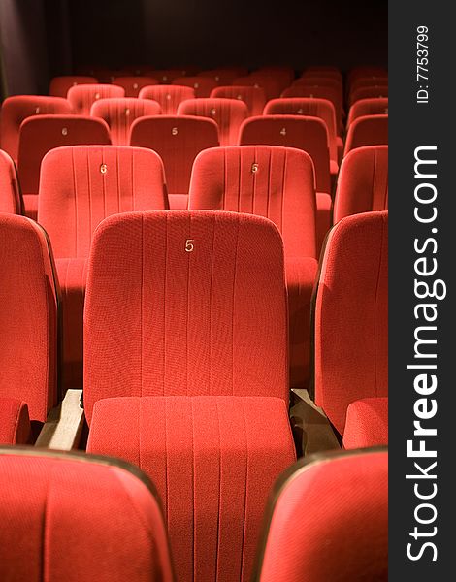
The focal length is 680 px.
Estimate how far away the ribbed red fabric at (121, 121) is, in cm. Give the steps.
Opposite edges: (90, 113), (160, 113)
Physical size ~ 27.6 cm
Size in pixels = 160 - 90 = 70 px
Distance from the camera = focal length * physical size / size in pixels = 680 * 27.6 / 70 = 268.1 cm
